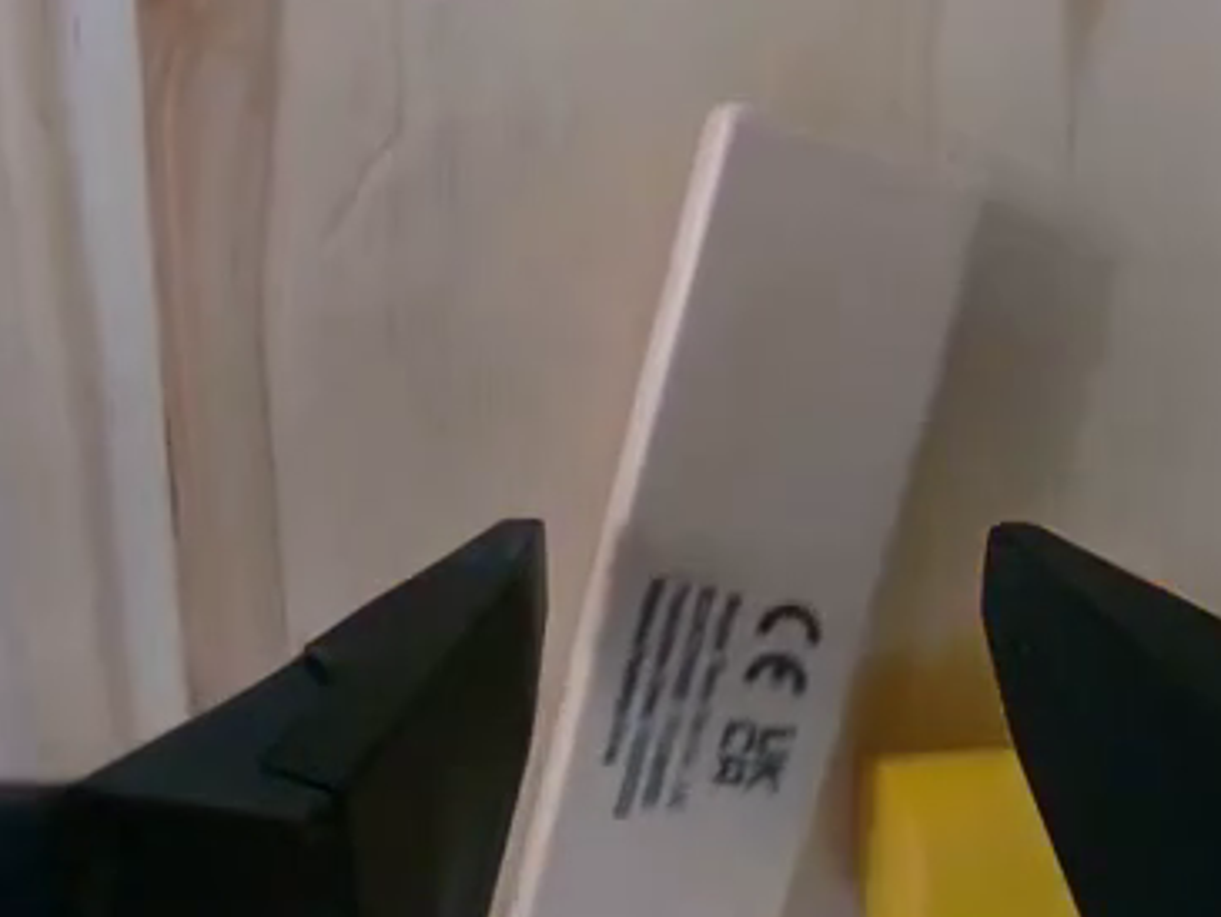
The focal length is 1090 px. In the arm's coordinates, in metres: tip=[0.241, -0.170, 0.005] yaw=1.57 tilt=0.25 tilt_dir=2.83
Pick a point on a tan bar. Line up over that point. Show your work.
Tan bar: pixel (777, 610)
Spot straight below the gripper: (774, 557)
Error right in the picture: about 0.000 m
Error up in the picture: about -0.006 m
Picture right, in the arm's axes = (cos(yaw), sin(yaw)) = (cos(1.57), sin(1.57)) = (0.001, 1.000)
Picture up, in the arm's axes = (-sin(yaw), cos(yaw)) = (-1.000, 0.001)
Move = error right * picture right + error up * picture up = 0.000 * (0.001, 1.000) + (-0.006) * (-1.000, 0.001) = (0.006, 0.000) m
New position = tip + move = (0.241, -0.170) + (0.006, 0.000) = (0.247, -0.170) m
Distance to move = sqrt(0.006^2 + 0.000^2) = 0.006 m
Lined up before moving (within 0.02 m)? 0.006 < 0.02, so yes
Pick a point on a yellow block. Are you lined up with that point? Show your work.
Yellow block: pixel (978, 865)
Spot straight below the gripper: (774, 557)
Error right in the picture: about 0.019 m
Error up in the picture: about -0.030 m
Picture right, in the arm's axes = (cos(yaw), sin(yaw)) = (cos(1.57), sin(1.57)) = (0.001, 1.000)
Picture up, in the arm's axes = (-sin(yaw), cos(yaw)) = (-1.000, 0.001)
Move = error right * picture right + error up * picture up = 0.019 * (0.001, 1.000) + (-0.030) * (-1.000, 0.001) = (0.030, 0.019) m
New position = tip + move = (0.241, -0.170) + (0.030, 0.019) = (0.271, -0.151) m
Distance to move = sqrt(0.030^2 + 0.019^2) = 0.036 m
Lined up (within 0.02 m)? 0.036 >= 0.02, so no
